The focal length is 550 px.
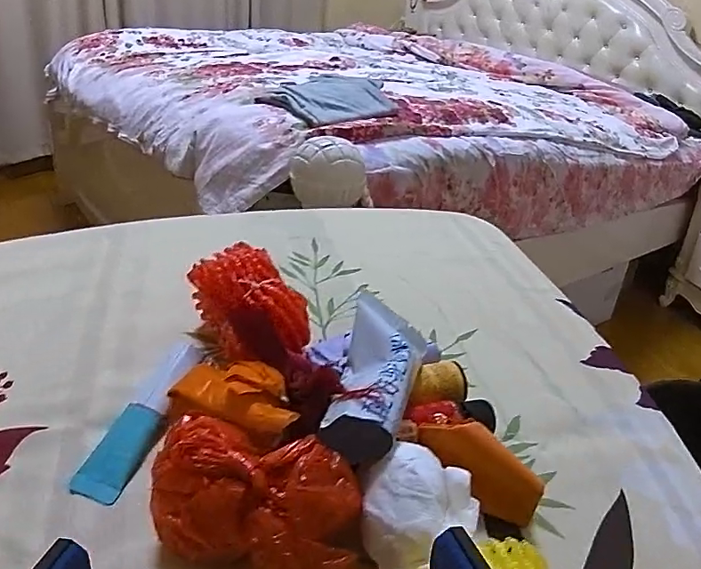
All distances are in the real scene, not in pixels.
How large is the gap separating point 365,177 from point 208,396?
0.501 metres

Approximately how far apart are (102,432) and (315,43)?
7.319ft

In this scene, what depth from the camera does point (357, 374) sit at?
0.723ft

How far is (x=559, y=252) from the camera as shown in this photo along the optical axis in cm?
117.0

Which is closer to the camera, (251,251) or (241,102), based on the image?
(251,251)

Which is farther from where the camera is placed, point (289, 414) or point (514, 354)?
point (514, 354)

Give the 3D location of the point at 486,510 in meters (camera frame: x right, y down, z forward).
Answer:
(0.059, 0.090, 0.209)

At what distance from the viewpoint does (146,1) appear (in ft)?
8.120

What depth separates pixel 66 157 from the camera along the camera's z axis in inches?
75.17

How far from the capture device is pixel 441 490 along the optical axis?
177mm

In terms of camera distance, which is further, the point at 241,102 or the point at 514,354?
the point at 241,102

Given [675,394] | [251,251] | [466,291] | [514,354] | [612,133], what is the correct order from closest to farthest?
[251,251], [514,354], [466,291], [675,394], [612,133]

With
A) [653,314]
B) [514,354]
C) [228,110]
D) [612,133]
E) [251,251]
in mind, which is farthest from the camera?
[653,314]

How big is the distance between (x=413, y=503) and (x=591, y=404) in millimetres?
168

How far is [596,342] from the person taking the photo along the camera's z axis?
1.146ft

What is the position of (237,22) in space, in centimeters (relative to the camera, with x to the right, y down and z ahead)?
(-56.5, -153.5, 285.0)

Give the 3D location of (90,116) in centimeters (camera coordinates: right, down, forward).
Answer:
(-61.7, -45.0, 121.1)

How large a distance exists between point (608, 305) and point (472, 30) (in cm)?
168.3

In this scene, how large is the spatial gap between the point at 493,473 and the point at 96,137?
1.466m

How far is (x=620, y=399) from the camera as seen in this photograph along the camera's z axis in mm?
298

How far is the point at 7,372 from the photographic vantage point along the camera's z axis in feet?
0.836

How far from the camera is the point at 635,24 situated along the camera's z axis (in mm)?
1921

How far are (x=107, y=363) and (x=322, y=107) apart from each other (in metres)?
0.611
